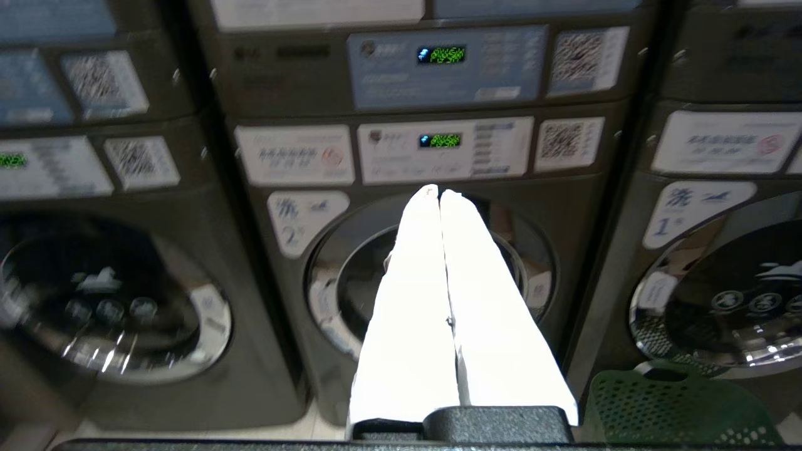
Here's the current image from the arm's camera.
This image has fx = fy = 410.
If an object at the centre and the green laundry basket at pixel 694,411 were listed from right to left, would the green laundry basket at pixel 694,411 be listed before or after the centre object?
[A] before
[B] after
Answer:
[A] before
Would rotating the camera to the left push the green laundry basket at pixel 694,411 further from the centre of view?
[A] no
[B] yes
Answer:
[B] yes
